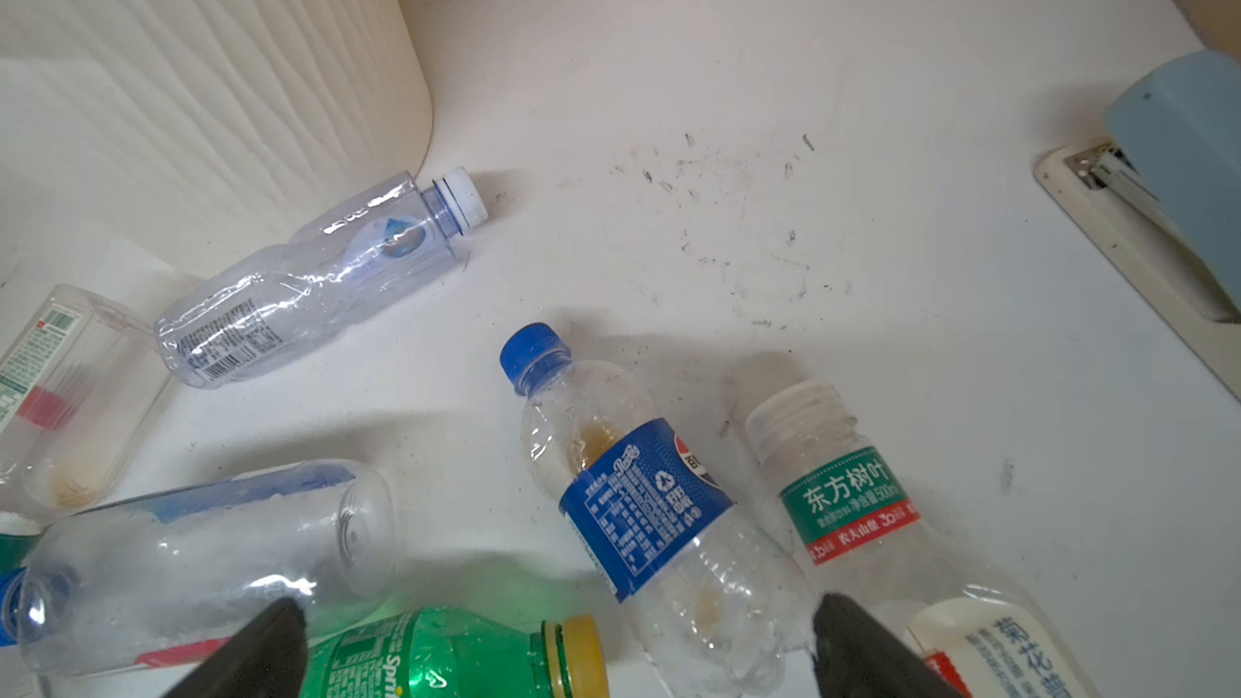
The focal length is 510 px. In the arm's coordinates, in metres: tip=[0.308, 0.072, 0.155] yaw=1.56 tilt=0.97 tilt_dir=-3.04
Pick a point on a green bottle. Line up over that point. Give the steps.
Green bottle: pixel (429, 689)
Spot straight below the gripper: (609, 636)
Gap right in the picture ≈ -0.060 m
Gap up in the picture ≈ -0.017 m
Picture right, in the arm's axes = (cos(yaw), sin(yaw)) = (cos(1.56), sin(1.56)) = (0.011, 1.000)
Picture up, in the arm's axes = (-sin(yaw), cos(yaw)) = (-1.000, 0.011)
Move = gap right * picture right + gap up * picture up = -0.060 * (0.011, 1.000) + (-0.017) * (-1.000, 0.011) = (0.016, -0.060) m
New position = tip + move = (0.308, 0.072) + (0.016, -0.060) = (0.324, 0.012) m
Distance to move = sqrt(0.016^2 + (-0.060)^2) = 0.062 m
Lined up before moving (within 0.02 m)? 0.062 >= 0.02, so no
